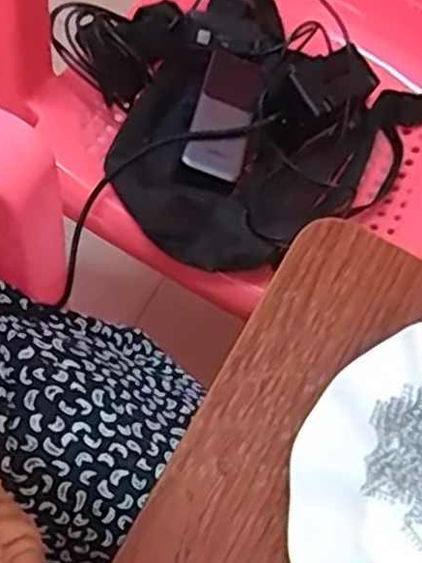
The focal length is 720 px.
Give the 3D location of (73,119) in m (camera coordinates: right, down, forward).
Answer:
(-0.123, -0.143, 0.652)

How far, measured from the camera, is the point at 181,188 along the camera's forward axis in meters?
0.617

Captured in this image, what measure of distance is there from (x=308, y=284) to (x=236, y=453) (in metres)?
0.102

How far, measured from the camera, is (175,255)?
2.029 ft

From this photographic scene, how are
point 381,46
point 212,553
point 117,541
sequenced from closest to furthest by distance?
point 212,553, point 117,541, point 381,46

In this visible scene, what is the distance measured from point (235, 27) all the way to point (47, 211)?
1.067ft

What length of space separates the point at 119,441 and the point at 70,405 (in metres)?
0.039

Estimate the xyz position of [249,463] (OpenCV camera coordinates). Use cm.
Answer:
(1.9, 8.8, 34.6)

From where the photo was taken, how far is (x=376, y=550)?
33.5cm

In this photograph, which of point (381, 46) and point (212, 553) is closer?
point (212, 553)

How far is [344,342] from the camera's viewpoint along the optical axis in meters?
0.380

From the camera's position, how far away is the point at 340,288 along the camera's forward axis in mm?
395

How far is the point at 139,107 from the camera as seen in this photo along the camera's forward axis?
698 mm

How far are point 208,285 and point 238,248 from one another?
0.051 meters

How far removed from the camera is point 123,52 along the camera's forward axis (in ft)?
2.111

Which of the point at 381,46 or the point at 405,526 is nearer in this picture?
the point at 405,526

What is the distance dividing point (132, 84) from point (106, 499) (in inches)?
15.04

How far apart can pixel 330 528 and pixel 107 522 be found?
170 millimetres

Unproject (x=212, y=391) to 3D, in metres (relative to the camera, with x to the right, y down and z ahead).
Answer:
(0.001, 0.055, 0.356)

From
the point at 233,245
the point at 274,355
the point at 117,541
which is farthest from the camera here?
the point at 233,245

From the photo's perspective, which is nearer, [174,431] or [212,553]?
[212,553]

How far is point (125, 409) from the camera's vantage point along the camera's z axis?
47.6cm

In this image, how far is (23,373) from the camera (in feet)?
1.467
